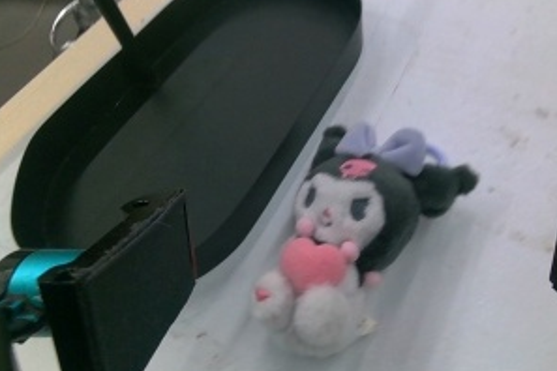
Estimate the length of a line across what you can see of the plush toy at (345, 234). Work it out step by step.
Physical size ≈ 12.2 cm
Opposite edges: (275, 333), (419, 132)
Size in the image = sqrt((419 - 275)^2 + (333 - 132)^2) = 247 px
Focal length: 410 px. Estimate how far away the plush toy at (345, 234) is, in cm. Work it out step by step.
Depth = focal length * physical size / size in the image = 410 * 12.2 / 247 = 20.3 cm
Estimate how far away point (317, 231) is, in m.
0.194
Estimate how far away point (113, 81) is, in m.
0.295
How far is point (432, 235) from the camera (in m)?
0.236
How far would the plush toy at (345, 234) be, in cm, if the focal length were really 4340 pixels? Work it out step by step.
Depth = focal length * physical size / size in the image = 4340 * 12.2 / 247 = 214.4 cm
